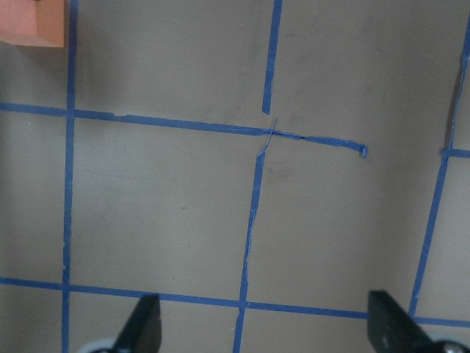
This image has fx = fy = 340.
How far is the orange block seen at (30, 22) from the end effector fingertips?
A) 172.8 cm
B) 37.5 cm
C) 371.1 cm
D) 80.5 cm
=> B)
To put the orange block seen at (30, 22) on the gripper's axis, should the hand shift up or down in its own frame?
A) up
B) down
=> A)
